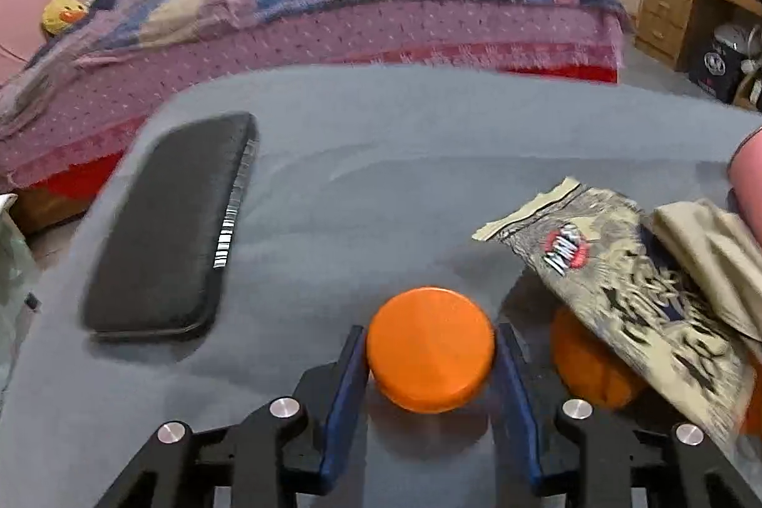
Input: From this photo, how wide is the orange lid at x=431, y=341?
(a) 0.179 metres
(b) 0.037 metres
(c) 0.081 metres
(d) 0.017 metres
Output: b
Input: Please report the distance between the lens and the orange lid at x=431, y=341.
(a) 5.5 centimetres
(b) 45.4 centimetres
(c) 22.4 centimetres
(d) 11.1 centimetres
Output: d
